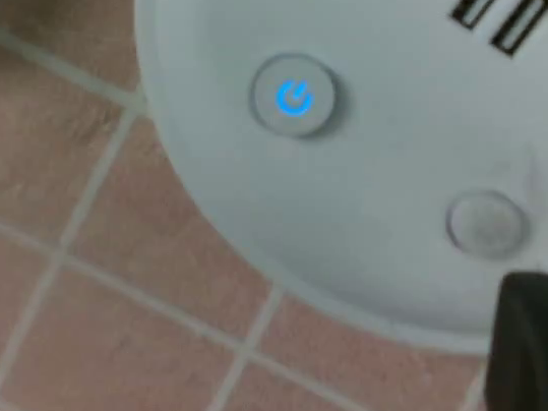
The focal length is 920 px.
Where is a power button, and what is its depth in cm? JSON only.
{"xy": [294, 87], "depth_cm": 16.8}
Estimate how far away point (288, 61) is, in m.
0.168
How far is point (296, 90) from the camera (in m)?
0.168
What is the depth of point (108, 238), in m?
0.207
